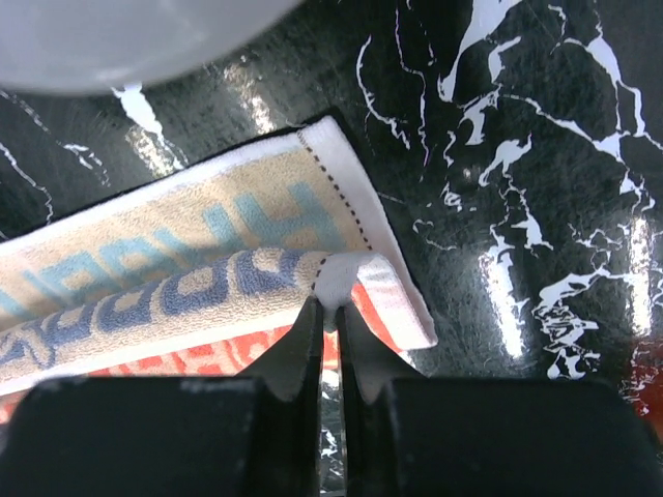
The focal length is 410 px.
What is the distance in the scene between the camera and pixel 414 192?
0.161 metres

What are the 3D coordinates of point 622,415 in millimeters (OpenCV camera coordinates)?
(23, 13, 32)

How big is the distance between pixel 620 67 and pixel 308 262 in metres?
0.120

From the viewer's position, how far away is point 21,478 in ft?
0.097

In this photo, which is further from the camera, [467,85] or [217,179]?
[217,179]

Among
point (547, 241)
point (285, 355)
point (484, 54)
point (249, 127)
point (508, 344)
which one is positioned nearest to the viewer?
point (285, 355)

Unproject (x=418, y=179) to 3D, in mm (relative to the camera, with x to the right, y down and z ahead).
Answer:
(32, -28, 158)

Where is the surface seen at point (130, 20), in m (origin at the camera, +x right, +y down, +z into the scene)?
(-0.067, -0.075, 0.130)

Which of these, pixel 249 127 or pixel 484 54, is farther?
pixel 249 127

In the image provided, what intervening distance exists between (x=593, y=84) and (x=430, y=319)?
11.9 centimetres

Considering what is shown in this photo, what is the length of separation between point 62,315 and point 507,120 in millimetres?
228

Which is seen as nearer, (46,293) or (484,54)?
(484,54)

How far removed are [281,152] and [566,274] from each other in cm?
13.6

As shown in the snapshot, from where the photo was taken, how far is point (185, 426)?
36 millimetres

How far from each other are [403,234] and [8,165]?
0.560 feet

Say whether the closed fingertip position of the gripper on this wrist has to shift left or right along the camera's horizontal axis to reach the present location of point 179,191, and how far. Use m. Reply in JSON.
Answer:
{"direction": "left", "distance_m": 0.063}

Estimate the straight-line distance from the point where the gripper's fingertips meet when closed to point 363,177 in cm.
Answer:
5.0

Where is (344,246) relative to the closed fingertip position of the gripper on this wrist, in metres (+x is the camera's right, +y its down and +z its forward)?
(0.006, -0.022, 0.030)

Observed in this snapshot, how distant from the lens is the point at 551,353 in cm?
21.7

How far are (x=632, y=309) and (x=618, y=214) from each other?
0.060m

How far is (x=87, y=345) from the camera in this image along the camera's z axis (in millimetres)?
197

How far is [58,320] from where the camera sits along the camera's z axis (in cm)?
20.8

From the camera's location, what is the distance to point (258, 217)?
173 mm

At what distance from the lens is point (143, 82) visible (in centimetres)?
14.2

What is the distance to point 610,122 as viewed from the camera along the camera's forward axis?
13.7 cm

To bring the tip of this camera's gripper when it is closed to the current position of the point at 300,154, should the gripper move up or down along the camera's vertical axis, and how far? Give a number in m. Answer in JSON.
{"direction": "up", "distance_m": 0.056}

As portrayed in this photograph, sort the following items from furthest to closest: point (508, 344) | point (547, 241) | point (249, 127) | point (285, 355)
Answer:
point (508, 344) > point (547, 241) > point (249, 127) > point (285, 355)
